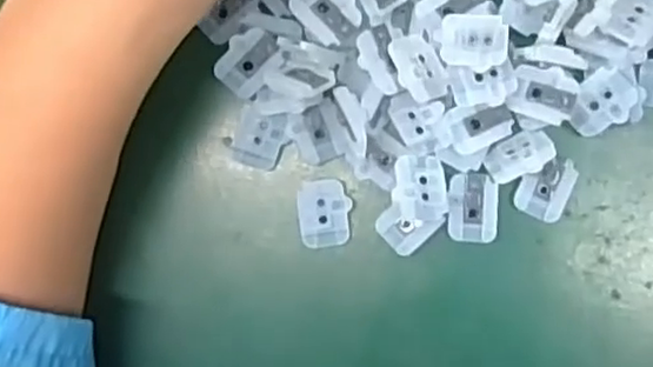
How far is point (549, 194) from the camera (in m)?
0.241
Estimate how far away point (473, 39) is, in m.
0.229
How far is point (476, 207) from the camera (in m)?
0.239
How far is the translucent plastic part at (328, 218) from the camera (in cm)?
24.7
